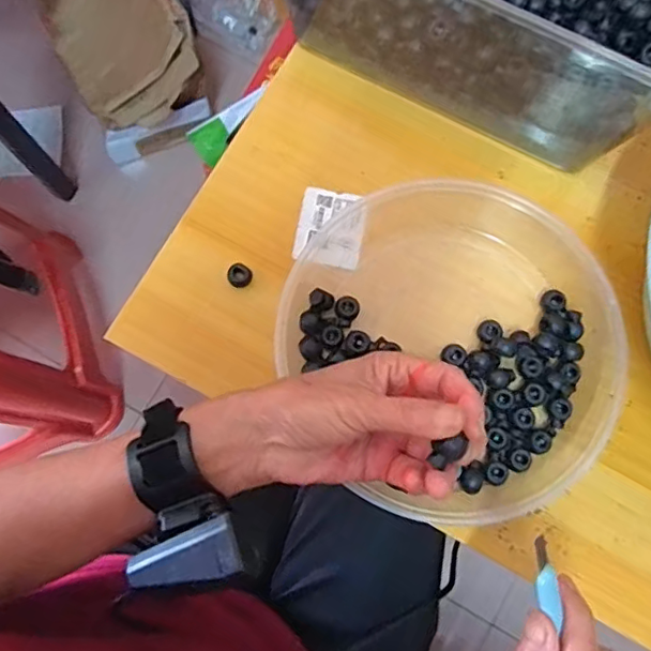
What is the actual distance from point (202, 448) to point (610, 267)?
0.331 m

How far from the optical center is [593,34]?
429mm

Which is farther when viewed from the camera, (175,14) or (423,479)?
(175,14)

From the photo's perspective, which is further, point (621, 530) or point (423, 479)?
point (621, 530)

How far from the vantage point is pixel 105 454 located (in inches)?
12.61

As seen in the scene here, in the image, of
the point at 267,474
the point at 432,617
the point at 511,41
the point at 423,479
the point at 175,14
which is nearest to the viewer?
the point at 423,479

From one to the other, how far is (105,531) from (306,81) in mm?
360

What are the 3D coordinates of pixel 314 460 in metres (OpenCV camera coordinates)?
(-0.006, 0.070, 0.309)

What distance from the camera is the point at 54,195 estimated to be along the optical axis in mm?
951

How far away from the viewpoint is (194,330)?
17.46 inches

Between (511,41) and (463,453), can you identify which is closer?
(463,453)

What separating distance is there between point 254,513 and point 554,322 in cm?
26.5

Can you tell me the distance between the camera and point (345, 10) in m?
0.431

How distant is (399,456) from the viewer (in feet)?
1.046

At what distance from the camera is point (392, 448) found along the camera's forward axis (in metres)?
0.319

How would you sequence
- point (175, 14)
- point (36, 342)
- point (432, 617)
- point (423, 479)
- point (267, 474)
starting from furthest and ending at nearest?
point (36, 342) > point (175, 14) > point (432, 617) > point (267, 474) > point (423, 479)

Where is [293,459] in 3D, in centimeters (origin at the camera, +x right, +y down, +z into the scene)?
(-1.6, 6.8, 30.6)

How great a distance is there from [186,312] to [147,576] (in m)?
0.194

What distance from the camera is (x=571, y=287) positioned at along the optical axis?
17.10 inches

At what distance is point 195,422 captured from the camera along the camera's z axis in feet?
1.041

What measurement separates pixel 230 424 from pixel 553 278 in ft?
0.867

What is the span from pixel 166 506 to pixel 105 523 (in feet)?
0.124

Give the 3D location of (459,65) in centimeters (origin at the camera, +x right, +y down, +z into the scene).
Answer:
(9.2, -17.8, 41.3)
